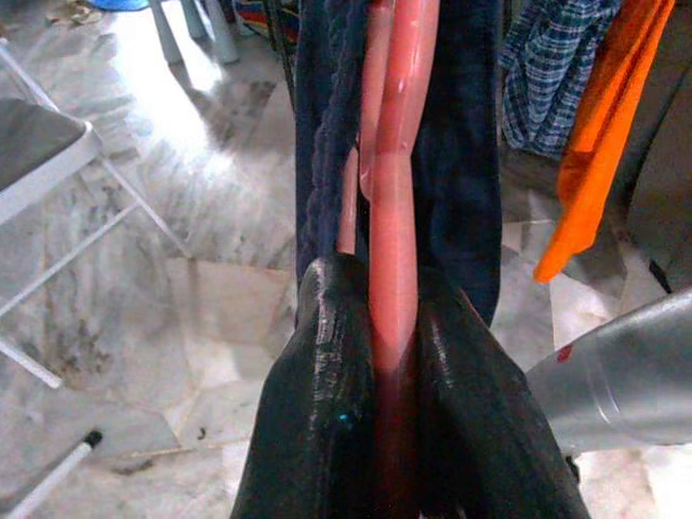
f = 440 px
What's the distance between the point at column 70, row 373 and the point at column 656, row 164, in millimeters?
1304 mm
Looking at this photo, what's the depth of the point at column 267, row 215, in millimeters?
1174 mm
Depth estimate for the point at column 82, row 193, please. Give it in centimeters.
128.6 cm
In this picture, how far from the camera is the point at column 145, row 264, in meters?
1.097 m
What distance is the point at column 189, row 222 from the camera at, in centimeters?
118.6 cm
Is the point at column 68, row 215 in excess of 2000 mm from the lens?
nope
